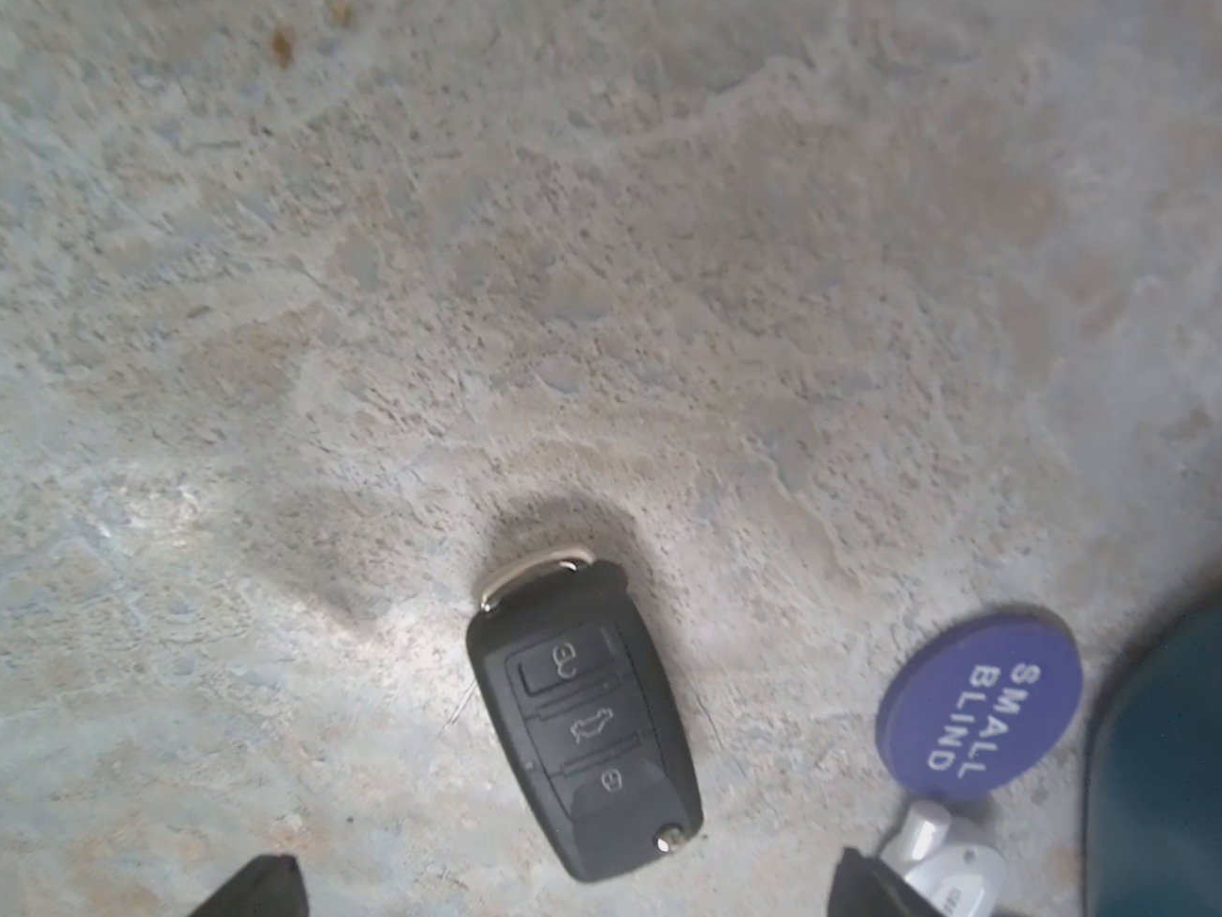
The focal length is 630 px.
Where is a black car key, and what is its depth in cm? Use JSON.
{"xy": [571, 678], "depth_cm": 11.1}
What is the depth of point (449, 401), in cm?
10.5
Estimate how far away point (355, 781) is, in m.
0.133
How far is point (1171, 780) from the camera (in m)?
0.128
